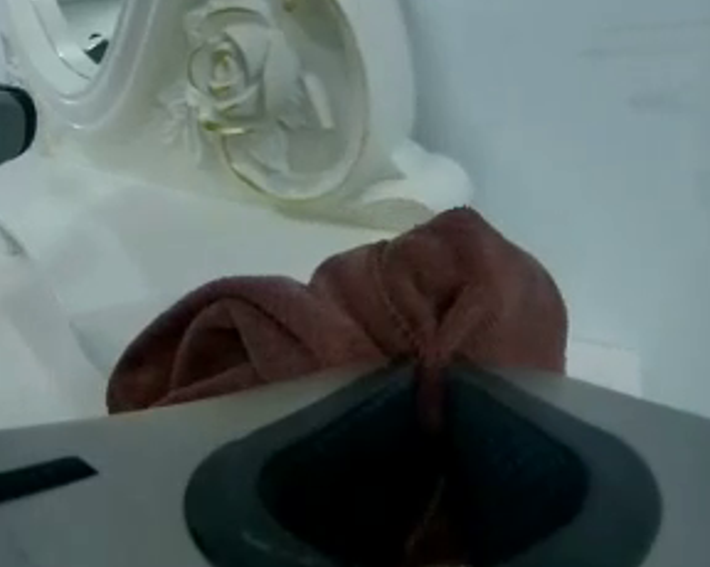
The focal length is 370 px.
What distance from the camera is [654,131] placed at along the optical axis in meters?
0.115

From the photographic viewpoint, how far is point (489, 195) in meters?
0.171

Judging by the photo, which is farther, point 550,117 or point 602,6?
point 550,117

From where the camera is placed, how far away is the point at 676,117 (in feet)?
0.351

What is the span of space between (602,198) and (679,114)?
0.052 metres

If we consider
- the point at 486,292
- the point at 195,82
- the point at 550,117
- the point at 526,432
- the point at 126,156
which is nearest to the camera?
the point at 526,432

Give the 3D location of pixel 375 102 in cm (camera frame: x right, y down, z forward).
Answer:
(0.7, -7.1, 13.6)

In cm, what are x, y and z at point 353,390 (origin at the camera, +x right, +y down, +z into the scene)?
(-0.1, 2.8, 10.0)

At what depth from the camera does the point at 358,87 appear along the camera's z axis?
13.4cm

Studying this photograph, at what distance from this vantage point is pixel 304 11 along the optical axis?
128 mm

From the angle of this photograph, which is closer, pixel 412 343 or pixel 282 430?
pixel 282 430

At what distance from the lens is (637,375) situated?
194mm

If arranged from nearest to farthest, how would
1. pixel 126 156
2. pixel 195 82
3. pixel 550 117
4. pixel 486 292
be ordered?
pixel 486 292, pixel 550 117, pixel 195 82, pixel 126 156

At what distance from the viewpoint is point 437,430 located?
11.4 centimetres

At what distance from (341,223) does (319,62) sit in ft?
0.255

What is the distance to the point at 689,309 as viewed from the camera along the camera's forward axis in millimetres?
156

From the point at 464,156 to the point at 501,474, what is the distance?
0.134 meters

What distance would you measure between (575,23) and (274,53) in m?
0.131

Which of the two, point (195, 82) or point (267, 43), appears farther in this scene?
point (195, 82)

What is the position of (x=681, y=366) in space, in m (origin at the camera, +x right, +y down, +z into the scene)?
(0.188, 0.064, 0.179)

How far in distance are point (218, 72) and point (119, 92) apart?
0.130m

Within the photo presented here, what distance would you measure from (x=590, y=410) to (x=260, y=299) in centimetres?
9.3

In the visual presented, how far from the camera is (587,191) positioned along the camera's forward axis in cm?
14.7
